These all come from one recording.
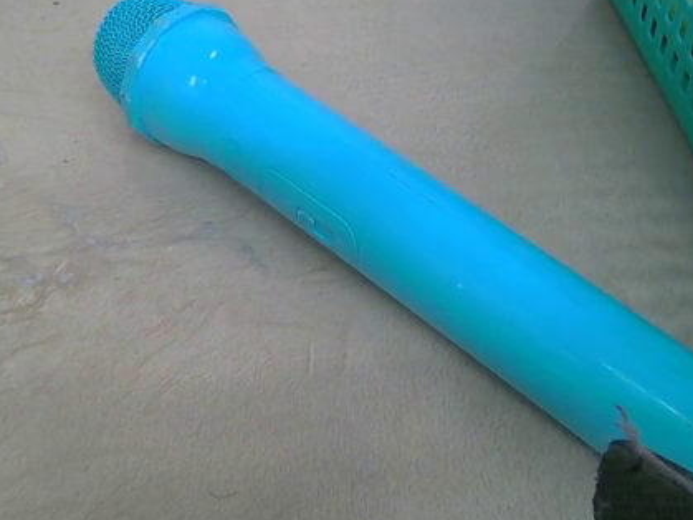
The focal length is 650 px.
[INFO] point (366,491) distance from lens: 6 inches
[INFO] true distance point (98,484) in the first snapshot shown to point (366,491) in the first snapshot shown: 3 inches
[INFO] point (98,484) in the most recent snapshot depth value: 6 inches
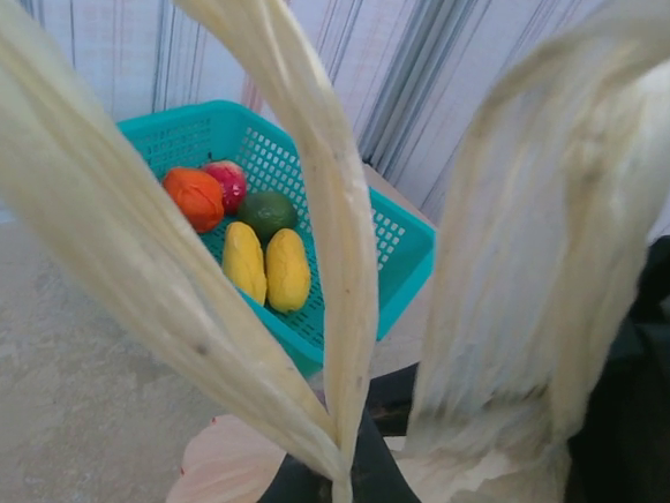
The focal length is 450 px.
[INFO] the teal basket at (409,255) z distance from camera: 21 inches
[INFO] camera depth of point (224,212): 21 inches
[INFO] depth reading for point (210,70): 22 inches
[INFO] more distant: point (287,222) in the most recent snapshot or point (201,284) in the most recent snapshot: point (287,222) in the most recent snapshot
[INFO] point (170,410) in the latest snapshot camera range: 15 inches
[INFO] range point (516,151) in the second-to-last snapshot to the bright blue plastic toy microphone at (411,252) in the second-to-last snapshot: 3 inches
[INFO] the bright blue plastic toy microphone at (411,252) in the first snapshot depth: 7 inches
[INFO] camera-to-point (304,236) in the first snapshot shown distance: 8 inches
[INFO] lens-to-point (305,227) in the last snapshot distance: 24 inches
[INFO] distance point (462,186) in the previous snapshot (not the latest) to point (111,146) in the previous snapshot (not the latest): 5 inches
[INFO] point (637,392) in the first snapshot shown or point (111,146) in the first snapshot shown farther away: point (111,146) in the first snapshot shown
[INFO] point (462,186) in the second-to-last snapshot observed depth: 9 inches
